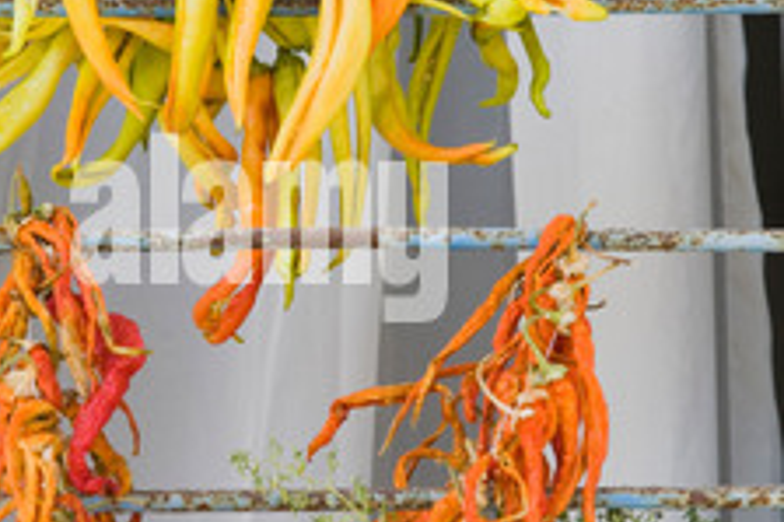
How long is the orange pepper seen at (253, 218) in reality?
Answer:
Approximately 0.14 meters.
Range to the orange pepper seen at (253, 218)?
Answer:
Approximately 1.68 meters.
